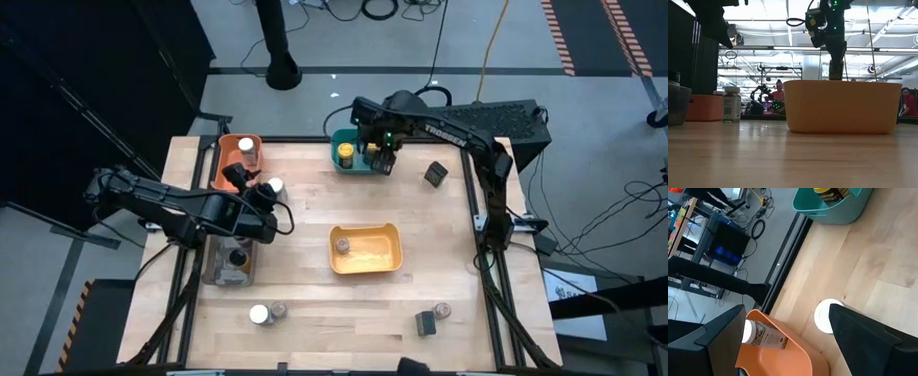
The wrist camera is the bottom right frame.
Operator: Left or right of the claw is the white-lidded jar at (x=757, y=335)?
a: left b: right
Robot: a
Operator: Approach-axis distance from fingertips to the orange bin at (x=776, y=348), please.
a: 0.912 meters b: 0.425 meters c: 0.198 meters
Robot: c
Operator: How far do you have to raise or lower the gripper, in its own frame, to point straight at the white-lidded jar at (x=757, y=335)?
a: 0.149 meters down b: 0.149 meters up
Robot: a
Operator: Tell me the distance from the camera to the white-lidded jar at (x=757, y=335).
a: 0.556 meters b: 0.325 meters c: 0.190 meters
Robot: b
